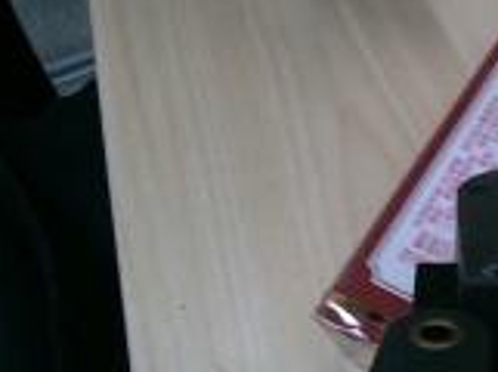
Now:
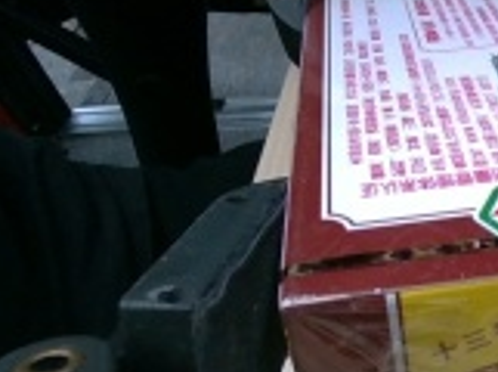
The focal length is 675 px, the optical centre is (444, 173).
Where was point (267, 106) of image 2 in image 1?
[76, 69]
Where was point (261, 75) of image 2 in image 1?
[54, 38]
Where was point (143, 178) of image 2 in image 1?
out of view
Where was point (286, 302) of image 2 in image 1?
moved
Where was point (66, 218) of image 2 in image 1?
out of view
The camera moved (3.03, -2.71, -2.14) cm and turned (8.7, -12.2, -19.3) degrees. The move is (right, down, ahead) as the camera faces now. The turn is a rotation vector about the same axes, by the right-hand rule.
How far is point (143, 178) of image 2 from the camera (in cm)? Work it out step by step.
In image 1: out of view, so can't triangulate
Depth by eye ≈ 36.9 cm
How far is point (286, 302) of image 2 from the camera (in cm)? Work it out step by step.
In image 1: it moved, so can't triangulate
Depth by eye ≈ 7.5 cm
